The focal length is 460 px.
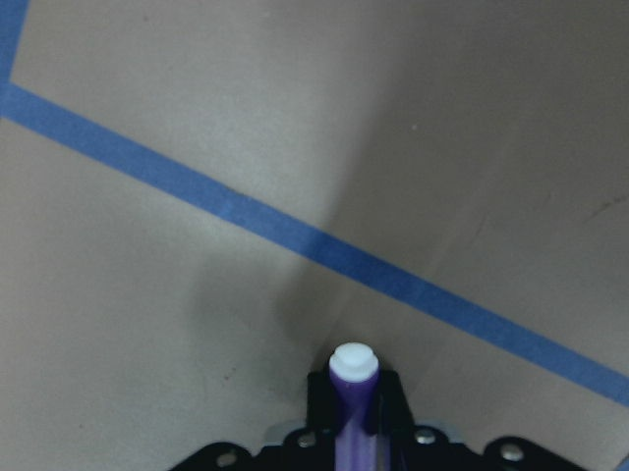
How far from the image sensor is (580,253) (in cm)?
13.8

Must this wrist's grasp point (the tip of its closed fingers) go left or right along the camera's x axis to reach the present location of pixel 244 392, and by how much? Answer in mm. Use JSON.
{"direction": "left", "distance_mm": 37}

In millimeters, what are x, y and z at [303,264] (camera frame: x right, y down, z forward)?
(-4, 8, 140)

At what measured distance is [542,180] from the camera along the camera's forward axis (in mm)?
131

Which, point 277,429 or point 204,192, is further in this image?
point 277,429

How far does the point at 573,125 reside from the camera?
126mm

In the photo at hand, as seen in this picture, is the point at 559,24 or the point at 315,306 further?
the point at 315,306

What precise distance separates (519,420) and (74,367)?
0.504ft

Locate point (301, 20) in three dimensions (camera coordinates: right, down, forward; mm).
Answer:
(-4, -56, 118)

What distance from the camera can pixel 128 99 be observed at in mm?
125

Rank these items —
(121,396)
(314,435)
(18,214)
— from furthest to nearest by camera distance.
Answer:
1. (121,396)
2. (18,214)
3. (314,435)

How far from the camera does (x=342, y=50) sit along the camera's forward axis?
12.0 cm

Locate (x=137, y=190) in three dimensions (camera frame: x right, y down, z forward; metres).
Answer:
(-0.052, -0.014, 0.133)

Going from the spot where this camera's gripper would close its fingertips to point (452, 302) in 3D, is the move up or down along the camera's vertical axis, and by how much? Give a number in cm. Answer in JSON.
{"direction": "up", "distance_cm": 3.7}

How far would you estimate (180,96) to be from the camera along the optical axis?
124mm

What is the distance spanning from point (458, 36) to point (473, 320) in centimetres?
8.5

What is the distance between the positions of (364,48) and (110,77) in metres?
0.068

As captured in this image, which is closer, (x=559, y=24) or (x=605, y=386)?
(x=559, y=24)

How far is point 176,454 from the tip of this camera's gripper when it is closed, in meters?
0.067

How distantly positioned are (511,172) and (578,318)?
0.180ft

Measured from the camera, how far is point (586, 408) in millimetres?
157

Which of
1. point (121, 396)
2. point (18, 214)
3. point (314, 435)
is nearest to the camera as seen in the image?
point (314, 435)

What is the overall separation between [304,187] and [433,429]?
0.073m

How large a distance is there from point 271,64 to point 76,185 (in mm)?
67

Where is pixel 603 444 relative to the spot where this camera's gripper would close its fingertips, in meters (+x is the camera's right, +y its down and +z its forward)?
(0.090, 0.017, 0.002)

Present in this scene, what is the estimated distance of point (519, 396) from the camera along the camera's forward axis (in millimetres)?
155

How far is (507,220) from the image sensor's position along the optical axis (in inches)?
5.32
